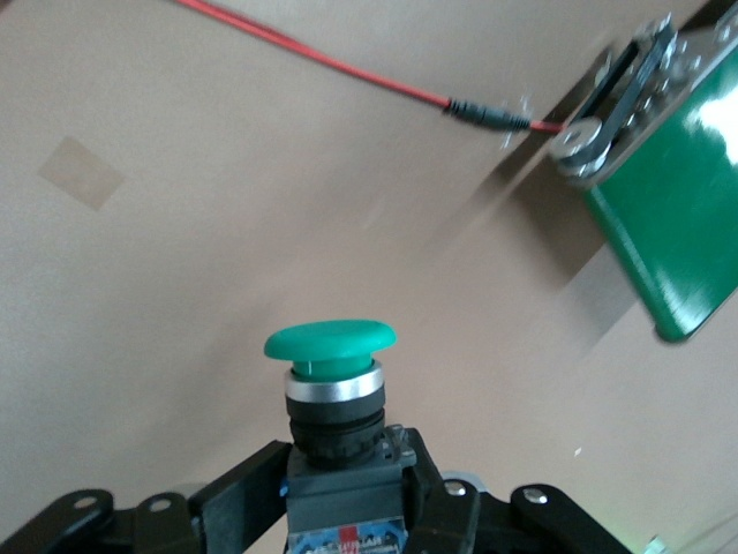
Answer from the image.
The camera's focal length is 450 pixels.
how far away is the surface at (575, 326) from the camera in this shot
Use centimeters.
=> Its depth is about 36.7 cm.
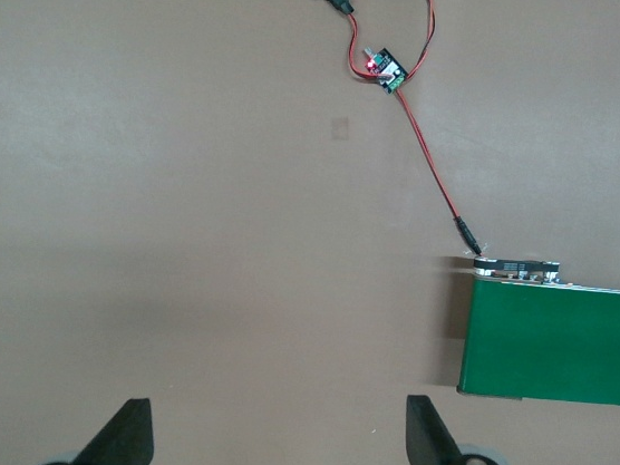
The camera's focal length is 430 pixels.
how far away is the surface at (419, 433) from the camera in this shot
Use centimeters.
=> Its depth is about 13.0 cm.
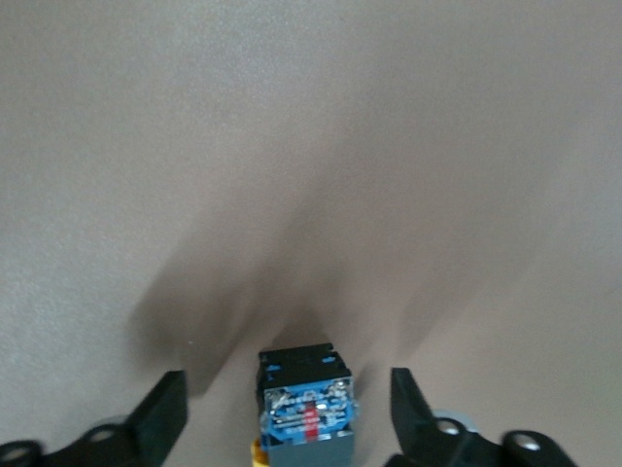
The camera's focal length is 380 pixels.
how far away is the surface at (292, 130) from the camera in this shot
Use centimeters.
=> Its depth is about 14.5 cm.
